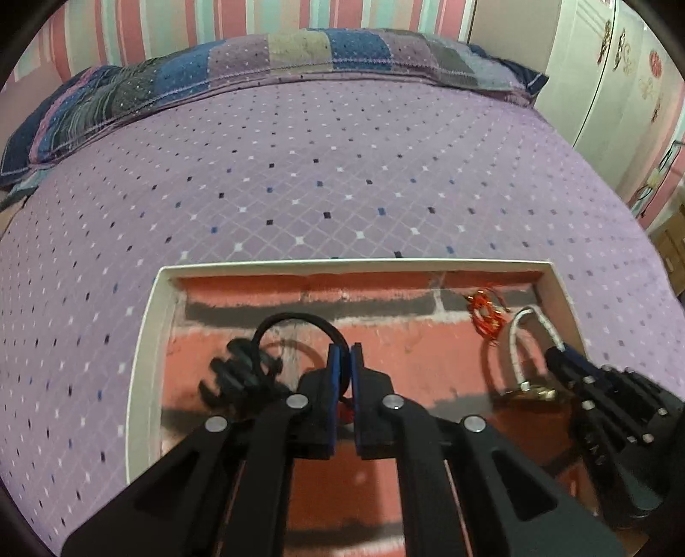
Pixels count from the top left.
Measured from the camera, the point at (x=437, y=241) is 9.1 in away.
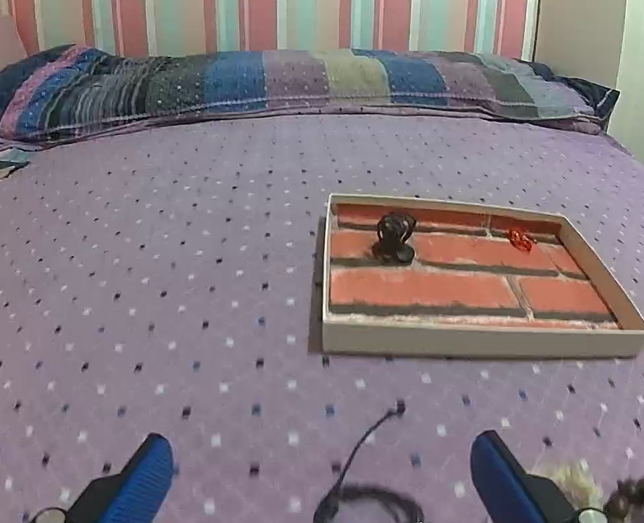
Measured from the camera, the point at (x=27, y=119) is 38.2 in away.
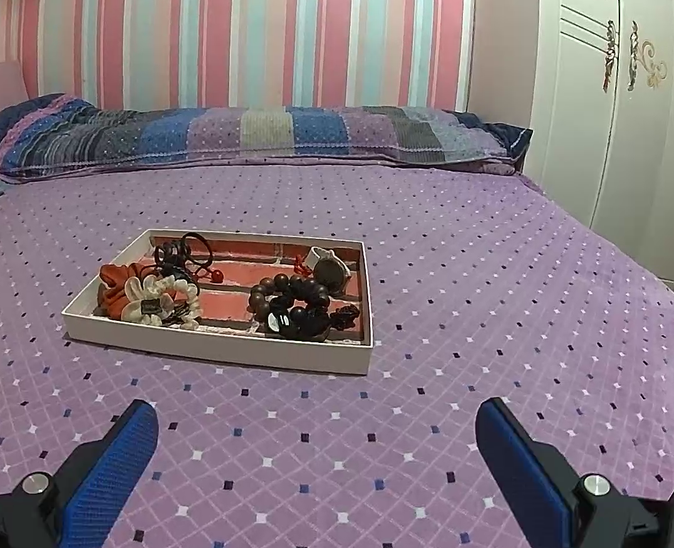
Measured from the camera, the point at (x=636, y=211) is 52.2 in away.
